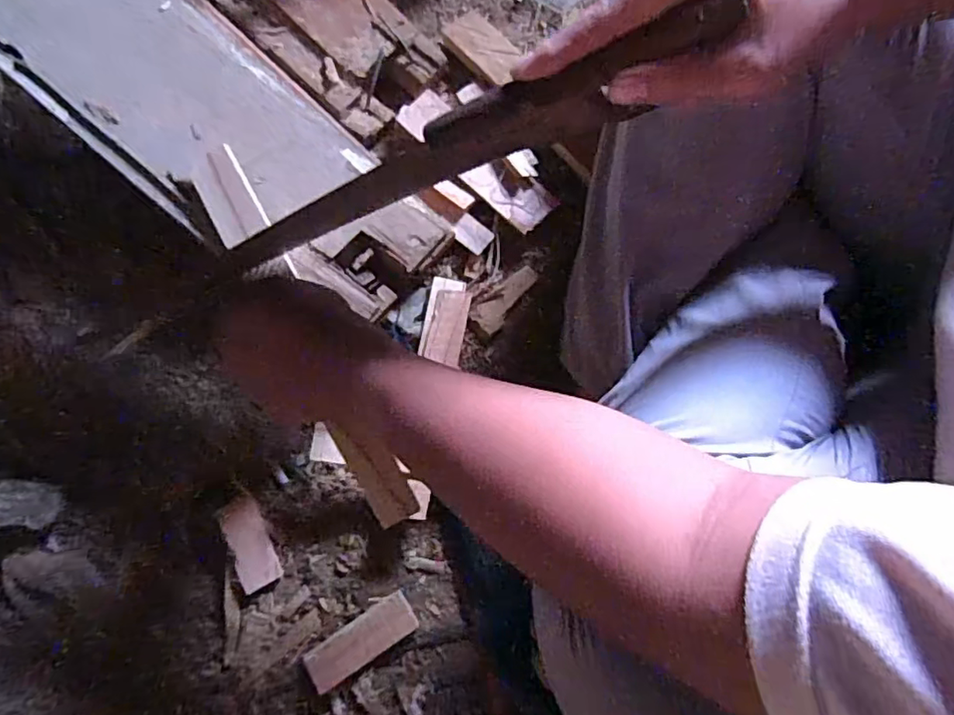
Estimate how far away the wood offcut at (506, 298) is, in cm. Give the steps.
Opposite edges: (530, 265), (478, 334)
Physical size: about 8.7 cm
Apparent size = sqrt((530 - 478)^2 + (334 - 265)^2) = 86 px
Focal length: about 580 px
Depth = focal length * physical size / apparent size = 580 * 8.7 / 86 = 58.7 cm
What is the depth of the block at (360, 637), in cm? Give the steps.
Opposite edges: (308, 679), (410, 606)
Physical size: about 10.9 cm
Apparent size = sqrt((410 - 308)^2 + (679 - 606)^2) = 125 px
Depth = focal length * physical size / apparent size = 580 * 10.9 / 125 = 50.6 cm
